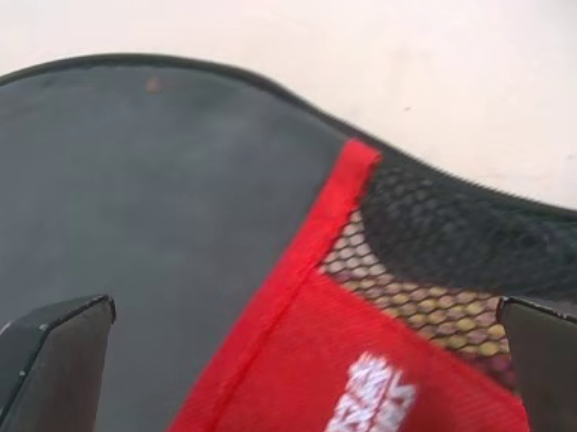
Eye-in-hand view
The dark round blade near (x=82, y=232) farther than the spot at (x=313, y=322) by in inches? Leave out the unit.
1

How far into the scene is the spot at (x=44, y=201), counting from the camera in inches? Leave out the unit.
7

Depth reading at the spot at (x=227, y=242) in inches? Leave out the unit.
7

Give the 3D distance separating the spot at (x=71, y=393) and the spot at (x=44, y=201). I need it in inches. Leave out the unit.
4

